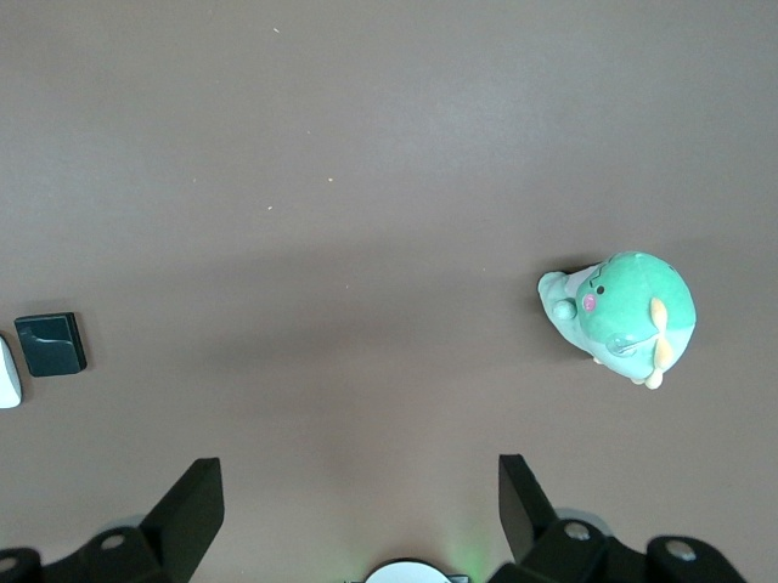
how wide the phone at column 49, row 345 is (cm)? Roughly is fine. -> Approximately 8 cm.
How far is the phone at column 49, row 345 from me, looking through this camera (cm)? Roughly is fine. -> Around 62 cm.
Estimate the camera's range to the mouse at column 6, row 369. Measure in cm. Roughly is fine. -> The camera is 62 cm from the mouse at column 6, row 369.
